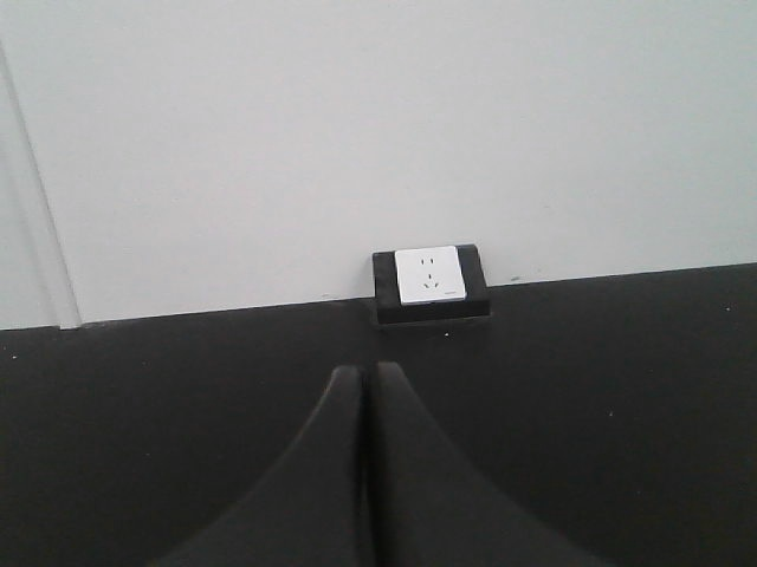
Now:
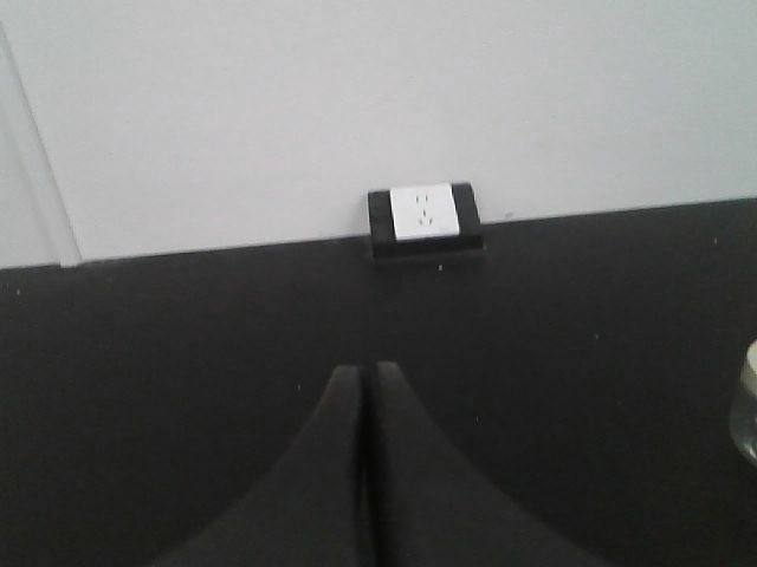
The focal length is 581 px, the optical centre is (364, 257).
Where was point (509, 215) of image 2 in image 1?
[516, 279]
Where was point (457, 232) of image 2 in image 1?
[463, 296]
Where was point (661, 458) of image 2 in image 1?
[684, 550]
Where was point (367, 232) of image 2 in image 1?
[371, 295]
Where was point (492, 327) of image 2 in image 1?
[501, 400]
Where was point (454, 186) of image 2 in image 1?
[460, 248]
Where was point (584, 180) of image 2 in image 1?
[591, 244]
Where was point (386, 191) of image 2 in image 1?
[390, 253]
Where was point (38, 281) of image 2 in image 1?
[35, 344]
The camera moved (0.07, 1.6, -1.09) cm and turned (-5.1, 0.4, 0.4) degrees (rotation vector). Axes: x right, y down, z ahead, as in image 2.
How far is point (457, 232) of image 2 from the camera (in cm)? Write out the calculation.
Same point in image 1: (463, 296)
Lens distortion: small
Without the rotation = (463, 296) rotated by (5.1, -0.4, -0.4) degrees = (459, 244)
Disparity in y = 244 - 232 = 12 px
Pixels from centre = 244 - 257 = -13 px
Depth = (focal length * move down - pixels from centre * move ahead) / disparity = (581 * 1.6 - (-13) * (-1.09)) / 12 = (929.6 - 14.17) / 12 = 915.43 / 12 = 76.3 cm
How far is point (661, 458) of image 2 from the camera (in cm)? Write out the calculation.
Same point in image 1: (684, 550)
Lens distortion: small
Without the rotation = (684, 550) rotated by (5.1, -0.4, -0.4) degrees = (668, 485)
Disparity in y = 485 - 458 = 27 px
Pixels from centre = 485 - 257 = 228 px
Depth = (focal length * move down - pixels from centre * move ahead) / disparity = (581 * 1.6 - 228 * (-1.09)) / 27 = (929.6 - (-248.52)) / 27 = 1178.12 / 27 = 43.6 cm
